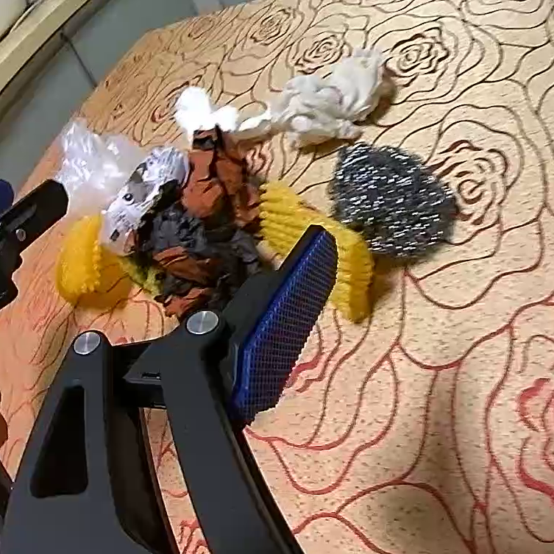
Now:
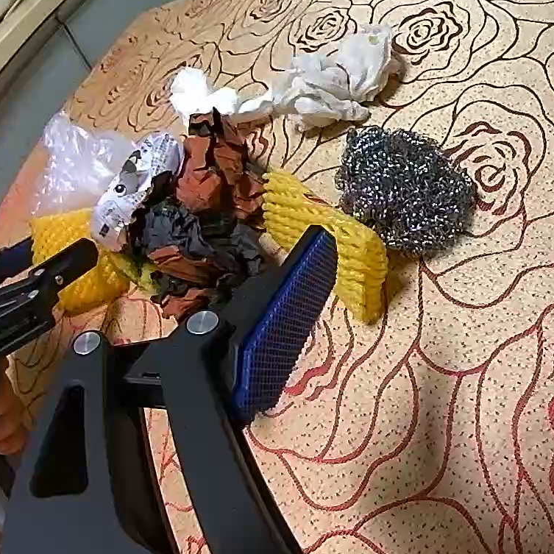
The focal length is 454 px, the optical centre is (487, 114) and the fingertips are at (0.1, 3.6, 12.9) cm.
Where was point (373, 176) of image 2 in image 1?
[360, 187]
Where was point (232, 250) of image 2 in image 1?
[232, 253]
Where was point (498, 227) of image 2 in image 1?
[476, 236]
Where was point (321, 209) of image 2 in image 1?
[313, 216]
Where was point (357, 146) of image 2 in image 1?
[347, 160]
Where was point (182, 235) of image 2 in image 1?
[188, 237]
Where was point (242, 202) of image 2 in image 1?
[242, 211]
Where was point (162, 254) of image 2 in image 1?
[168, 254]
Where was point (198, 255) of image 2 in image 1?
[202, 256]
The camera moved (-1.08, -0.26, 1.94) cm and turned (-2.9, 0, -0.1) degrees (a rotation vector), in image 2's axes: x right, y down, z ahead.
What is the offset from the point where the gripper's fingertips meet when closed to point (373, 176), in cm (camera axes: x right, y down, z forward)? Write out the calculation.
Same point in image 1: (360, 187)
Lens distortion: too large to triangulate
Depth ≈ 19.2 cm
Right of the camera ≈ -5.0 cm
Down from the camera ≈ 2.7 cm
Offset = (right, down, depth) - fingertips = (-5.0, 2.7, 19.2) - (0.1, 3.6, 12.9) = (-5.1, -0.9, 6.3) cm
Would the fingertips close on that exact spot? no
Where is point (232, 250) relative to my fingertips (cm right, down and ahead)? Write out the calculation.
Same point in image 1: (232, 253)
Lens distortion: too large to triangulate
Depth ≈ 17.6 cm
Right of the camera ≈ -11.6 cm
Down from the camera ≈ 6.2 cm
Offset = (right, down, depth) - fingertips = (-11.6, 6.2, 17.6) - (0.1, 3.6, 12.9) = (-11.7, 2.6, 4.7) cm
Would the fingertips close on that exact spot? no
